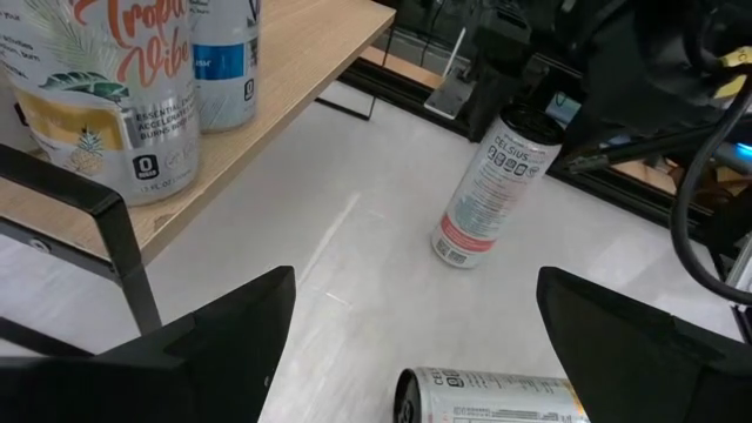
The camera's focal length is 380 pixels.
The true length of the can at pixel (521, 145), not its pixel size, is 160 mm.
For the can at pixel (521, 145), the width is 47 mm.
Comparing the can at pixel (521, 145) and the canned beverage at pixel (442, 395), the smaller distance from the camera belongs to the canned beverage.
